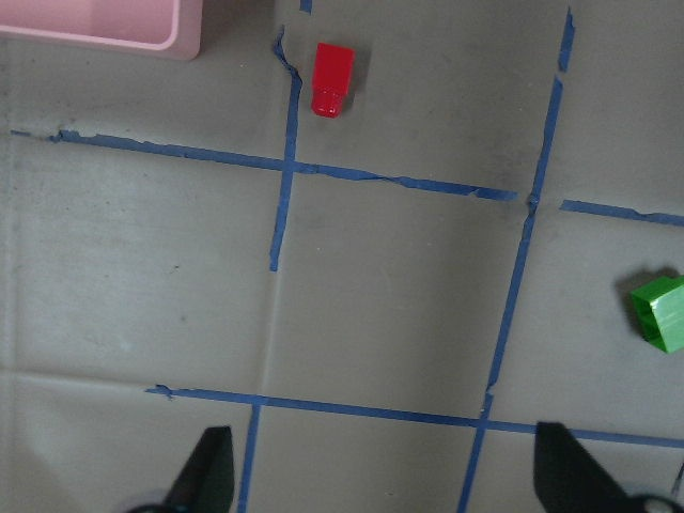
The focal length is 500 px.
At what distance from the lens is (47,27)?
0.427 m

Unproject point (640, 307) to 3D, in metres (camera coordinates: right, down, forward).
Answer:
(0.297, 0.051, 0.496)

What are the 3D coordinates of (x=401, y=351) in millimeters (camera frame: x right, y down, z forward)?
(58, 97, 507)

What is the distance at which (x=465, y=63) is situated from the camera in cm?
45.1

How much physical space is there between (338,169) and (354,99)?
6.4 centimetres

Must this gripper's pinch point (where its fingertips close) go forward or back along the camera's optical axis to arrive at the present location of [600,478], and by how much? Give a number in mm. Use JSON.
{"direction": "back", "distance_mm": 48}

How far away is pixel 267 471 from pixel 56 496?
22.6cm

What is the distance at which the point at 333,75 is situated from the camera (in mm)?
419

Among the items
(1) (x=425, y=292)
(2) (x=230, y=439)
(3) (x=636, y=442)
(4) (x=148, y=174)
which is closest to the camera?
(2) (x=230, y=439)

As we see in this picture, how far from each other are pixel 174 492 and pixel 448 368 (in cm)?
43.2

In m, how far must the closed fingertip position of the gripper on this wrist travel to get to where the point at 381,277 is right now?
0.333

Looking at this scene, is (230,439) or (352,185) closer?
(230,439)

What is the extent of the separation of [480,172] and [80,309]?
0.408m

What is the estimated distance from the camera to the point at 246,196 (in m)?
0.468

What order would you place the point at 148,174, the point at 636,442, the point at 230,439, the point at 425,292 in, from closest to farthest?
the point at 230,439
the point at 148,174
the point at 425,292
the point at 636,442

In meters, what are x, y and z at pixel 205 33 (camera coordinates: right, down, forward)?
(-0.122, -0.196, 0.436)

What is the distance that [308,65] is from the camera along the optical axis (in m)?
0.446

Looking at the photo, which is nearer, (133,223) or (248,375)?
(133,223)

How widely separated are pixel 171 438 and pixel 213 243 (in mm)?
213

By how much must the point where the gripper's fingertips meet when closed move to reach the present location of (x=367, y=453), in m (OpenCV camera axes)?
(0.013, 0.153, 0.370)

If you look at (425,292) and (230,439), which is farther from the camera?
(425,292)

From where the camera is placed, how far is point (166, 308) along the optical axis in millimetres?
487

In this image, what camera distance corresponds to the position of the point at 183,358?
499 millimetres

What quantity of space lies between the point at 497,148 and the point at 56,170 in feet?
1.344

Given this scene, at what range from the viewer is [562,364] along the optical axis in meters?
0.518

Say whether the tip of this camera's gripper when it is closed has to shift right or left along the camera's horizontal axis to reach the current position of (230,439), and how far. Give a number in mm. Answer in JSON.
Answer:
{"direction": "left", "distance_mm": 45}

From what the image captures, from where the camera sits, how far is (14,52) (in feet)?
1.418
